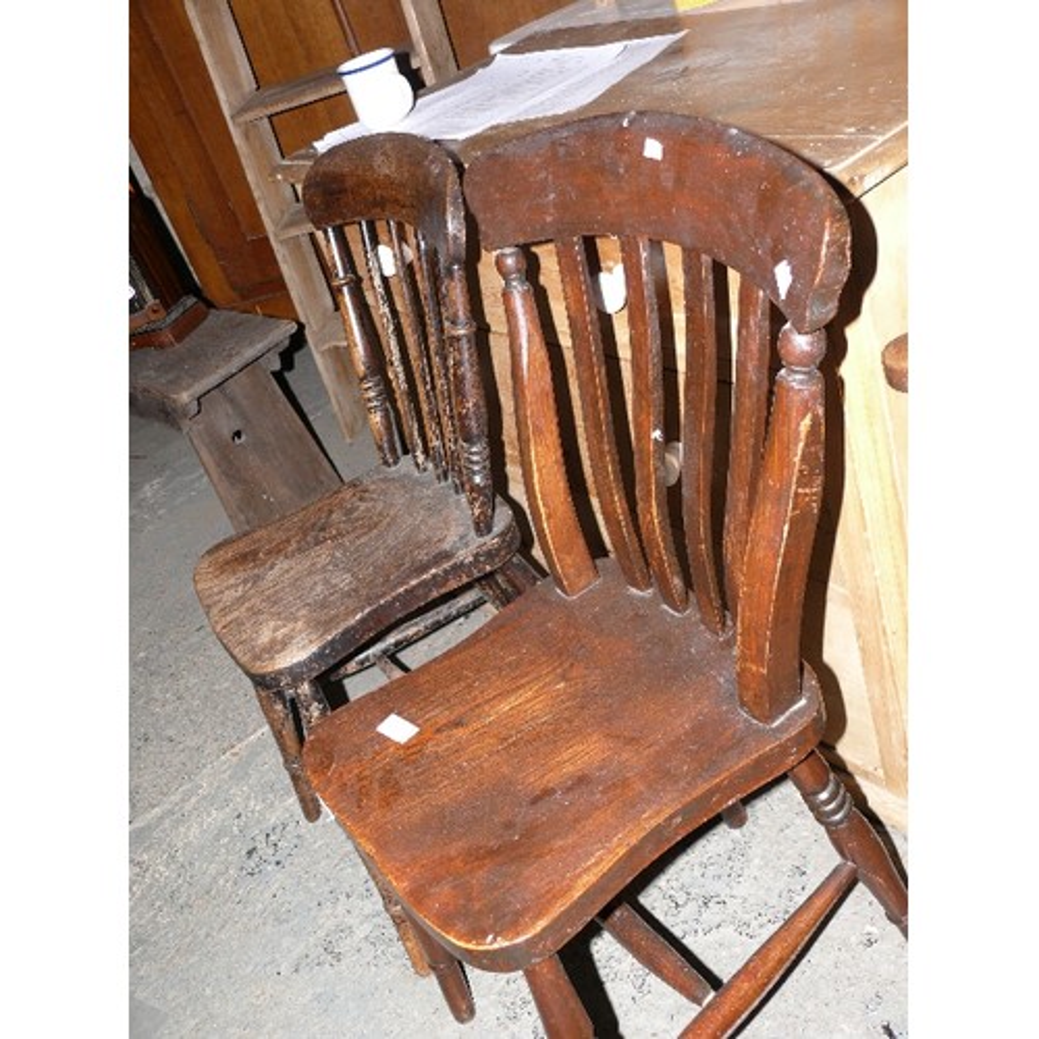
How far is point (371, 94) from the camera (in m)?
1.718
